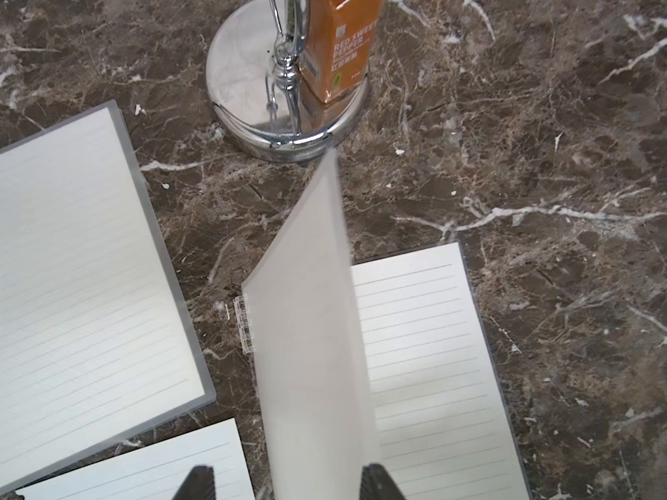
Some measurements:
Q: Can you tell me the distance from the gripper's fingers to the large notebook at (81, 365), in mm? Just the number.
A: 250
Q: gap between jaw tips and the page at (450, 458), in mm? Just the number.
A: 222
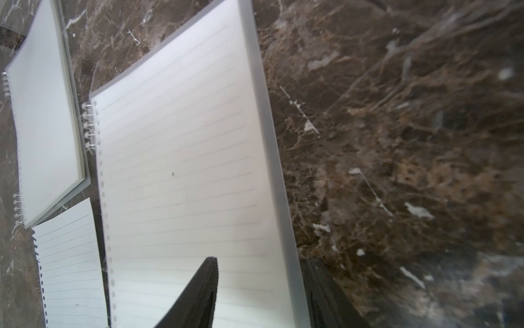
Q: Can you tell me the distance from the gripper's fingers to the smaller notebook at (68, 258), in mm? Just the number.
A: 266
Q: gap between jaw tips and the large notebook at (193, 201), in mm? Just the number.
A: 66
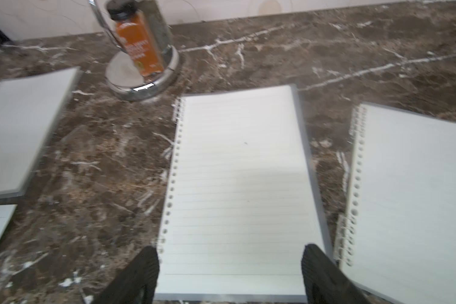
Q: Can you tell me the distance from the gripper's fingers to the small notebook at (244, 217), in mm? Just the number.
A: 144
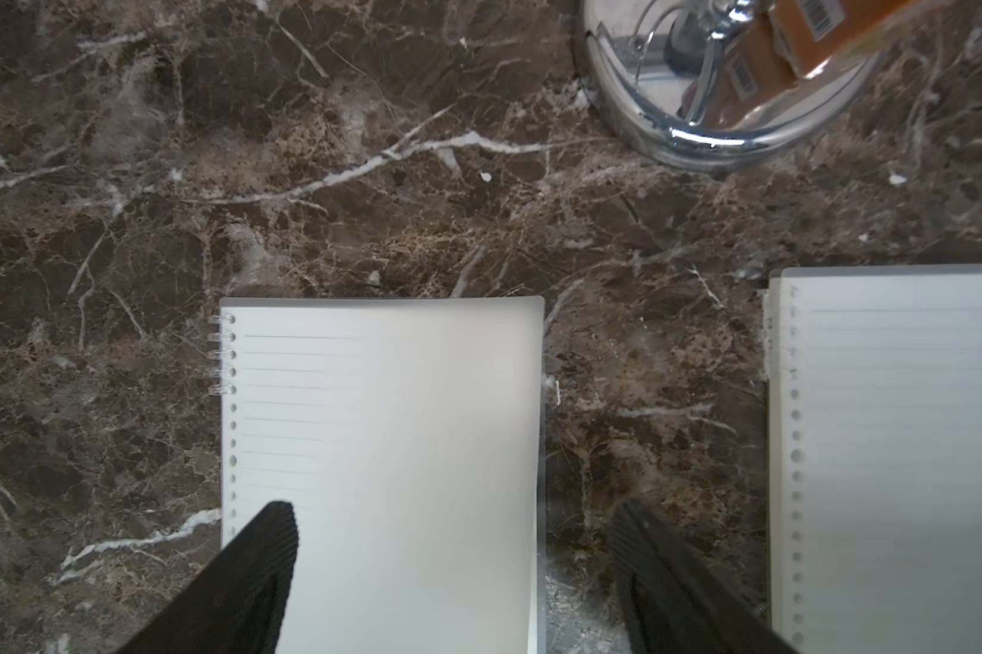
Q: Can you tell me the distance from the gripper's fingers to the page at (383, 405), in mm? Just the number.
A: 135
